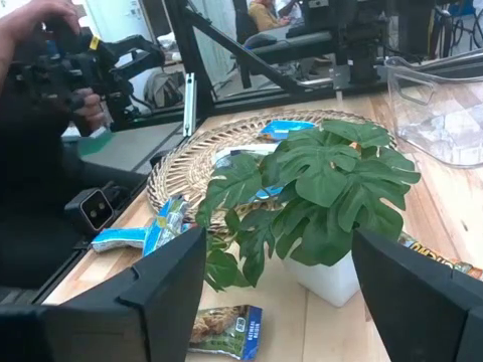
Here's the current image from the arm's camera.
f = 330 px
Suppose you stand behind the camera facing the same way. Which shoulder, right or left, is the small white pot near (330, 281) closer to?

right

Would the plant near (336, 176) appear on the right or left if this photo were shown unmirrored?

right

